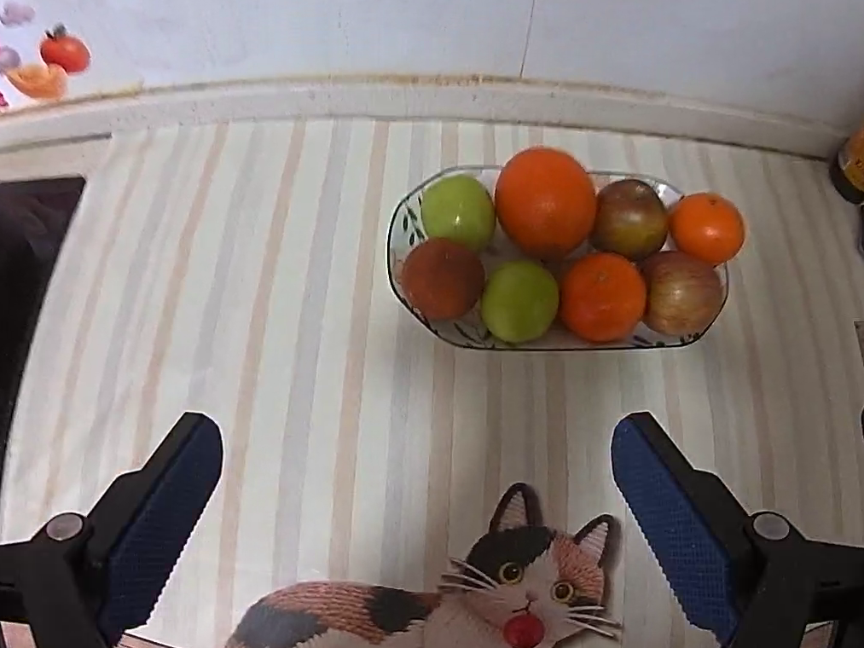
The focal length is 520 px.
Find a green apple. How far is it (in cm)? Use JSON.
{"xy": [455, 207], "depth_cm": 37.3}
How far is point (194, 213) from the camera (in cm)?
44.2
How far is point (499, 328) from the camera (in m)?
0.340
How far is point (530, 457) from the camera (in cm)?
34.2
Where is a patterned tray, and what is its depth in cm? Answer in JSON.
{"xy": [469, 330], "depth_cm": 36.5}
